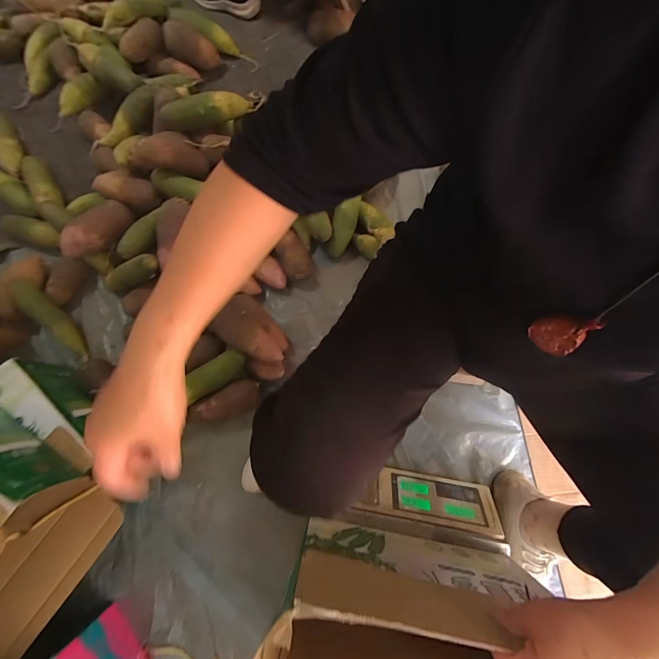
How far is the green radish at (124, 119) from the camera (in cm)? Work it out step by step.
Edges: (154, 87), (111, 149)
Physical size: about 19.1 cm
Apparent size = sqrt((154 - 111)^2 + (149 - 87)^2) = 75 px
Focal length: about 310 px
Distance from the camera = focal length * physical size / apparent size = 310 * 19.1 / 75 = 78.9 cm
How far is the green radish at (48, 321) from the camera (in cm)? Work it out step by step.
Edges: (11, 283), (89, 354)
Physical size: about 23.9 cm
Apparent size = sqrt((89 - 11)^2 + (354 - 283)^2) = 105 px
Distance from the camera = focal length * physical size / apparent size = 310 * 23.9 / 105 = 70.6 cm
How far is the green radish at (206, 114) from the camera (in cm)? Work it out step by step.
Edges: (159, 122), (252, 101)
Physical size: about 21.5 cm
Apparent size = sqrt((252 - 159)^2 + (122 - 101)^2) = 95 px
Distance from the camera = focal length * physical size / apparent size = 310 * 21.5 / 95 = 70.2 cm
